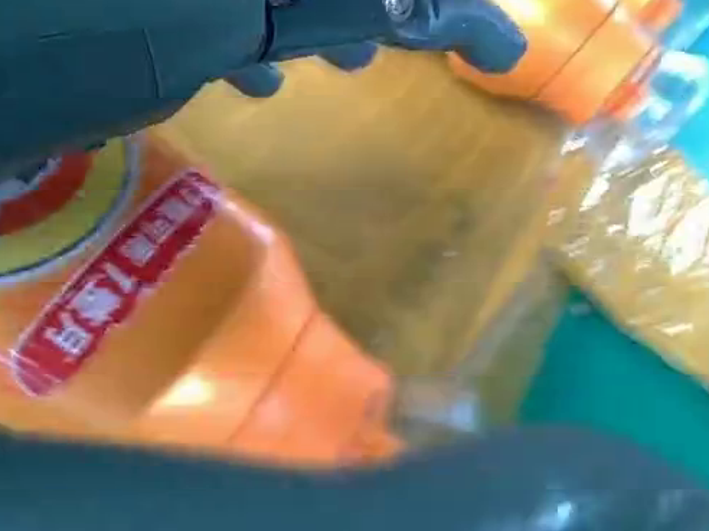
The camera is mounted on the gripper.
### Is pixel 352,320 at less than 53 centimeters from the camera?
yes

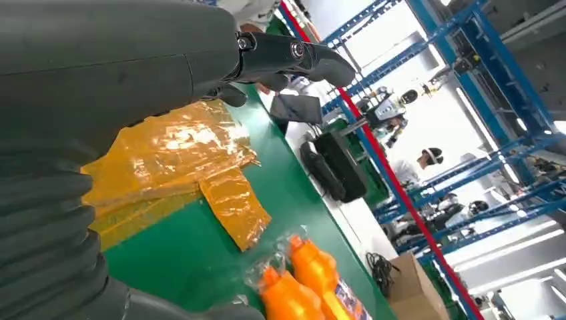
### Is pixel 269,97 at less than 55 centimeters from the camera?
no

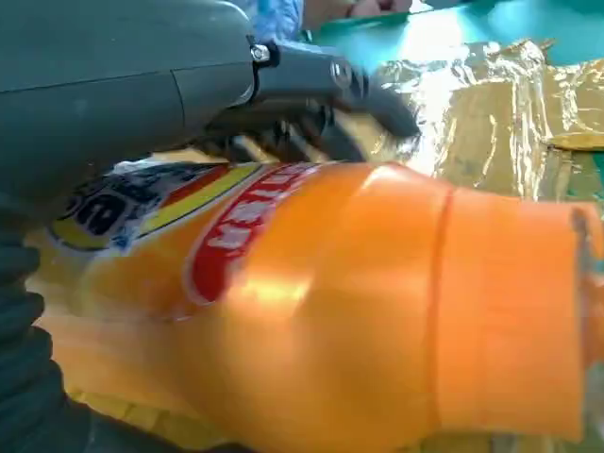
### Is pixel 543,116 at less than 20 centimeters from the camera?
no

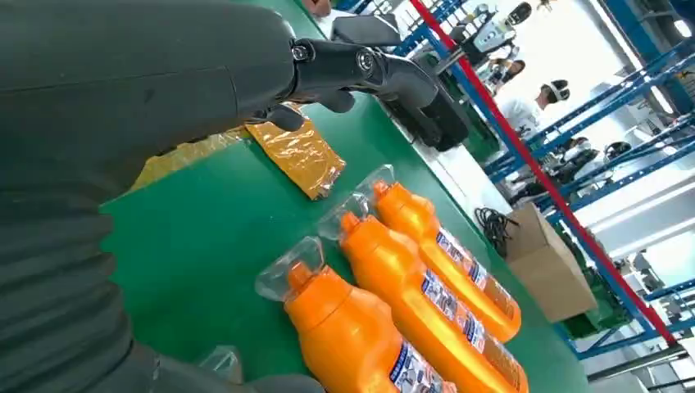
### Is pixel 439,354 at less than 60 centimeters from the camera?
yes

